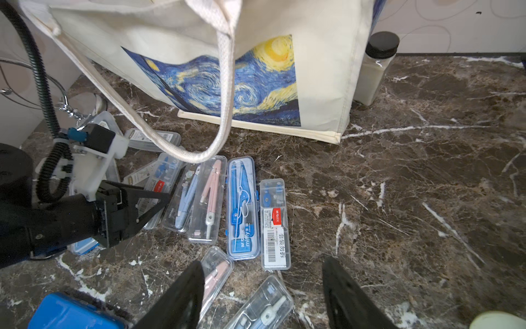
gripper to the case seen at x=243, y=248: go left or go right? left
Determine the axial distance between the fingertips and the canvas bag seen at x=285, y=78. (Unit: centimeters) 17.2 cm
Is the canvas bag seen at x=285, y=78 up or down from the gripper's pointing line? up
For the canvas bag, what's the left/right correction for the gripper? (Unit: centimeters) right by 2.6 cm
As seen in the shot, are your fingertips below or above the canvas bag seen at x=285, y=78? below
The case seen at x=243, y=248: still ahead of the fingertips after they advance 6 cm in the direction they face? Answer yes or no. yes
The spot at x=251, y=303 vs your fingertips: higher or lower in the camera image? lower
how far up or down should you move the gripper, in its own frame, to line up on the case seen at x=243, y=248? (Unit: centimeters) down by 13.6 cm
